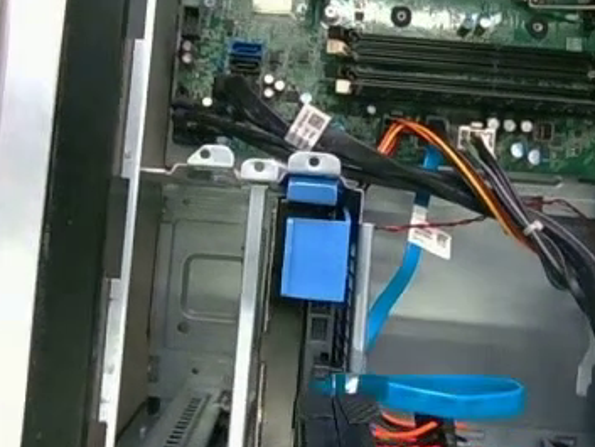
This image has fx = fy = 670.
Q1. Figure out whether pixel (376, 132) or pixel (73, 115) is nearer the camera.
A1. pixel (73, 115)

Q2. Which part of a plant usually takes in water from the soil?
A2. The roots

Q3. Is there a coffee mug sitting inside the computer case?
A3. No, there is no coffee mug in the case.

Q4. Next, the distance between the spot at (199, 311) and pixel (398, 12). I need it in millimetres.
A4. approx. 199 millimetres

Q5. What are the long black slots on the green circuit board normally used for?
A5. They are normally used to hold memory modules.

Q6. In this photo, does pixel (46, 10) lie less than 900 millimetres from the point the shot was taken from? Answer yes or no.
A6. yes

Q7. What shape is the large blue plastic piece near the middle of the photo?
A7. It is roughly rectangular.

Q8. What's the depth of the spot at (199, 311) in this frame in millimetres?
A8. approx. 380 millimetres

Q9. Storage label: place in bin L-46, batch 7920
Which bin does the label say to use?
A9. Bin L-46

